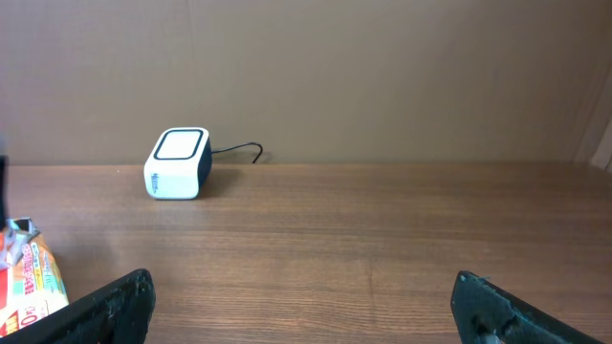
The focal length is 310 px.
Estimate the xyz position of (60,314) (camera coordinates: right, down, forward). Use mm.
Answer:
(-51, 30, 64)

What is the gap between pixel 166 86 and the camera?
1.924 ft

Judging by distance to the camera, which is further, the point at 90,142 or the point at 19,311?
the point at 90,142

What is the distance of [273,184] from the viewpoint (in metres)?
0.551

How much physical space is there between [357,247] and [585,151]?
56.1 centimetres

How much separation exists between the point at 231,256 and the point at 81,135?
19.02 inches

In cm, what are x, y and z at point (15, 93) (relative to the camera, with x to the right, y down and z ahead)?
(-56.2, -15.2, 60.1)

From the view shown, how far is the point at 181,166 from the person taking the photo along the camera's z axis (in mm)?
491

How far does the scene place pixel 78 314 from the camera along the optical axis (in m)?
0.065

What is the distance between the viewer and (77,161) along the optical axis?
2.171 ft

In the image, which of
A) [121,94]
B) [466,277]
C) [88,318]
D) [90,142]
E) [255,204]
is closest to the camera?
[88,318]

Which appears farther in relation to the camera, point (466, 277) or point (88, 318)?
point (466, 277)

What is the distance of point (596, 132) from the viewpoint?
0.597m

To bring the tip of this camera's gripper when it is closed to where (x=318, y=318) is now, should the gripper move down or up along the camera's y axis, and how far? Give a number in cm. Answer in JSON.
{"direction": "down", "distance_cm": 10.9}

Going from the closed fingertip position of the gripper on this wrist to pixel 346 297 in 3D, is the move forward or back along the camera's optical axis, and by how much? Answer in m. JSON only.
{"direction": "forward", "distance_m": 0.227}

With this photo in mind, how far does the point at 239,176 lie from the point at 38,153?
453 mm

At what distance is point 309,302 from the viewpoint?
1.042 ft

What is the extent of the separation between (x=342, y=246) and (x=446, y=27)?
16.28 inches

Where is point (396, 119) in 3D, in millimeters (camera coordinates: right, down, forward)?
(180, -99, 600)

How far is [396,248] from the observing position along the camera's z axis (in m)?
0.389

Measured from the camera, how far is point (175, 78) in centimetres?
58.0

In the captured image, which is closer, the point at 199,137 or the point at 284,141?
the point at 199,137

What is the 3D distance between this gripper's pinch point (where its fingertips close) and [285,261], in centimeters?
28.9

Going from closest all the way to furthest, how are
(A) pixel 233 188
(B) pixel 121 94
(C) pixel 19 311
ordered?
1. (C) pixel 19 311
2. (A) pixel 233 188
3. (B) pixel 121 94

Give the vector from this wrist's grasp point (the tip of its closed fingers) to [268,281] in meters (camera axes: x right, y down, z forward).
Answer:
(-0.039, 0.088, 0.250)

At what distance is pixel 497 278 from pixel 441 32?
40.5 cm

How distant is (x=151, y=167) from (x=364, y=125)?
1.278ft
